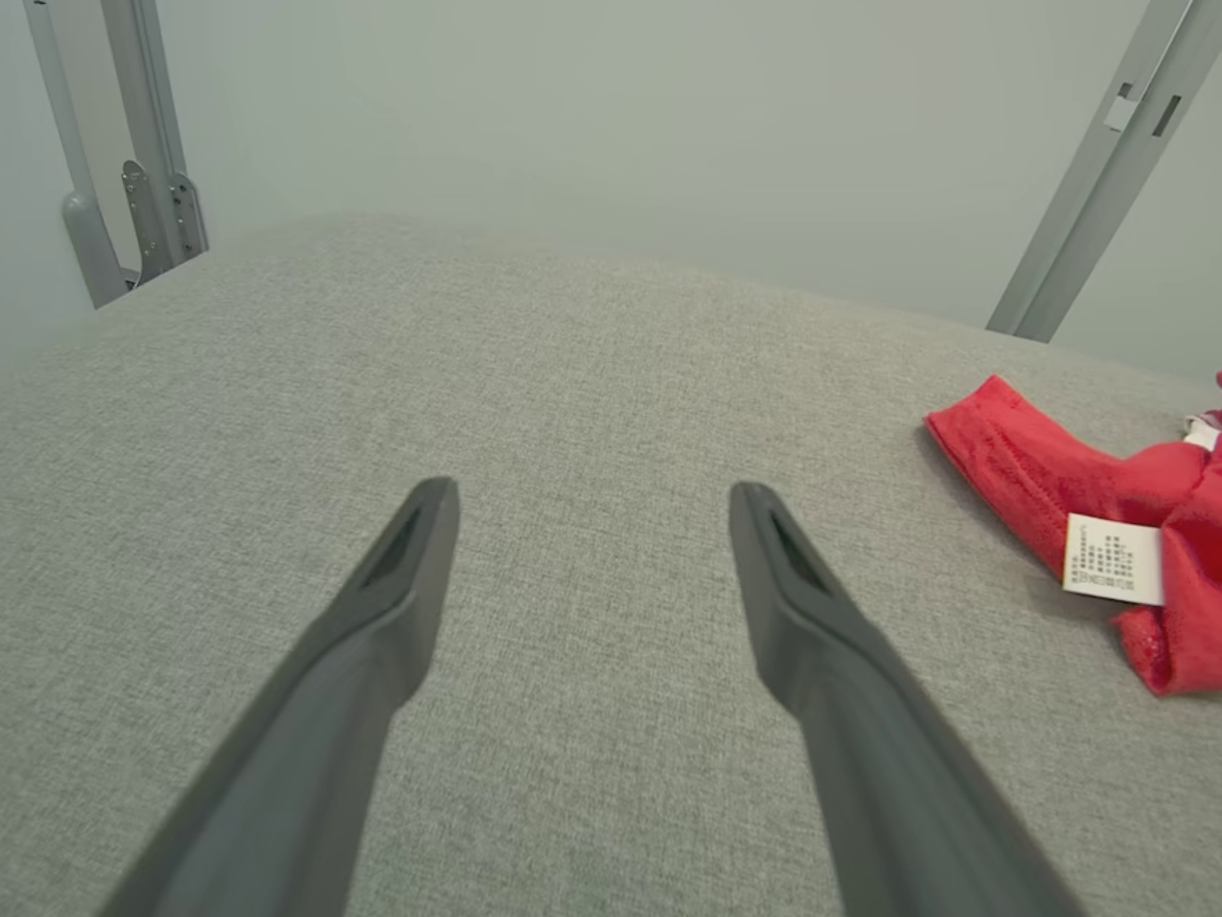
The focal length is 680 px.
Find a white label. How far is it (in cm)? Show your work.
Position in the image: (1113, 548)
Edge pixels: (1066, 552), (1160, 567)
Span in the image = √((1160 − 1066)² + (567 − 552)²) = 95 px
Real span ≈ 3.1 cm
Distance from the camera = focal length × real span / span in the image = 680 × 3.1 / 95 = 22.2 cm
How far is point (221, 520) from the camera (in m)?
0.23
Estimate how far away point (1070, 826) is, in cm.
17.5
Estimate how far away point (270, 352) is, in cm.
31.0
